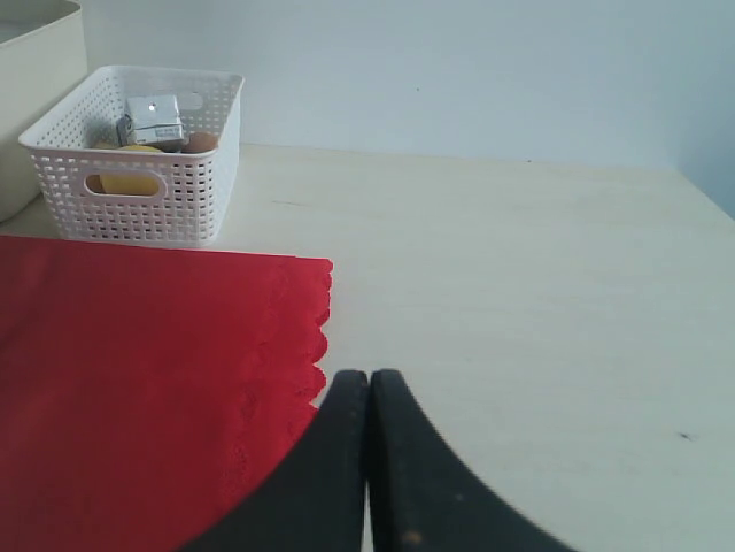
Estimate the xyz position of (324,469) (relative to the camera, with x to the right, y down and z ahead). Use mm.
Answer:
(-6, 30, 79)

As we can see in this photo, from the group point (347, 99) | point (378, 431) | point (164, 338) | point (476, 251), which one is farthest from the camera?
point (347, 99)

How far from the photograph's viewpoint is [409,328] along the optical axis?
1.373 feet

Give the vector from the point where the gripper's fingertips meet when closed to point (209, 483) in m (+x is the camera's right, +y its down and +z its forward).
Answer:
(-0.081, 0.084, 0.173)

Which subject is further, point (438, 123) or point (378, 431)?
point (438, 123)

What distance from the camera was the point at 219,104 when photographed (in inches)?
24.24

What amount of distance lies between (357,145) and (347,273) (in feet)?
0.84

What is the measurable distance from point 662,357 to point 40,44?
560mm

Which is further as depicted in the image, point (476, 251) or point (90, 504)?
point (476, 251)

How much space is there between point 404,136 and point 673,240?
307 mm

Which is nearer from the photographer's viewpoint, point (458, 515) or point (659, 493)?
point (458, 515)

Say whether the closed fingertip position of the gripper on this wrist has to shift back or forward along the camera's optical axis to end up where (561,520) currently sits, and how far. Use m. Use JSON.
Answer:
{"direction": "forward", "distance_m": 0.180}

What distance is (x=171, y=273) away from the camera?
1.416ft

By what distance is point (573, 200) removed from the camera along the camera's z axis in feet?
2.02

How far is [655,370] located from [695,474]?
0.09 m

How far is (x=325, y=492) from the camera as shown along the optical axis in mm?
73

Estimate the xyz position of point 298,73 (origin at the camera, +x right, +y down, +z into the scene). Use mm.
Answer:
(-74, -201, 633)

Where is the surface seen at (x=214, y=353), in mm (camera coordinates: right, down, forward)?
(-98, 65, 368)

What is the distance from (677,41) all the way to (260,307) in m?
0.53

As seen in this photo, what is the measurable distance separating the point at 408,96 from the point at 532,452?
43.4 centimetres

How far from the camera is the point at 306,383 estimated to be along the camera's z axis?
354mm

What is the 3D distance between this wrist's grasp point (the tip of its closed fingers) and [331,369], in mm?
262

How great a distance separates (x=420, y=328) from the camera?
420 mm

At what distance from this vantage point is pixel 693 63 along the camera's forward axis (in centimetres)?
62.8

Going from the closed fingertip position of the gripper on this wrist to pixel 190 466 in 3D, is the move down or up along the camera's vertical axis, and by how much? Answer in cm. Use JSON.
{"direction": "down", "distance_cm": 7.8}

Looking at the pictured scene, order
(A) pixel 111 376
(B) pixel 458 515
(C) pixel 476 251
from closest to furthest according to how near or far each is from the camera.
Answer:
(B) pixel 458 515
(A) pixel 111 376
(C) pixel 476 251

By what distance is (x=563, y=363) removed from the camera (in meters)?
0.40
